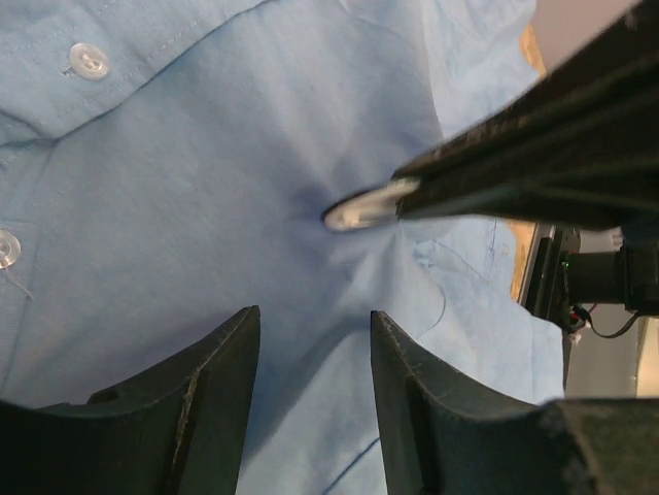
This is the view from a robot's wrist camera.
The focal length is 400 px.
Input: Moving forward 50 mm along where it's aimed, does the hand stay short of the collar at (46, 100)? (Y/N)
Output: N.
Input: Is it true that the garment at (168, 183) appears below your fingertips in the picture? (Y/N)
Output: N.
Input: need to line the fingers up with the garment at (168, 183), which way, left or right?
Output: Left.
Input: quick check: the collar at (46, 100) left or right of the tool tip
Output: Left.
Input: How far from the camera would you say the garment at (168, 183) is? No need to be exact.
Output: About 151 mm.
